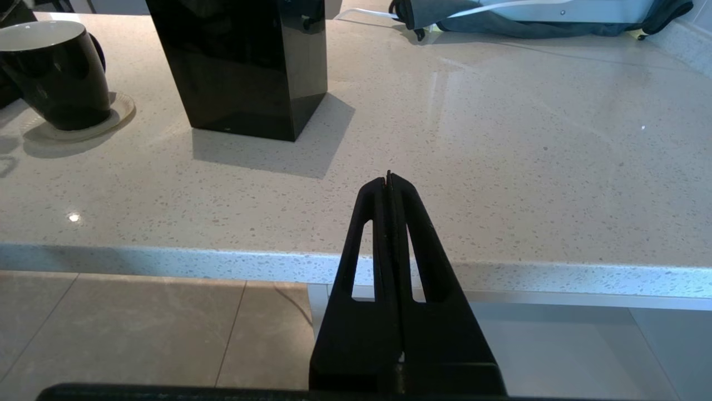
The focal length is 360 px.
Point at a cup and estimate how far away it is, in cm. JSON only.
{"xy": [53, 63], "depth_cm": 35.3}
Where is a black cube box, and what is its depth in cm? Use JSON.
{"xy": [243, 46], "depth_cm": 32.8}
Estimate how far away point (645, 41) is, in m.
0.628
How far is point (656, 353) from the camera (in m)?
1.098
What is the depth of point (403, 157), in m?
0.373
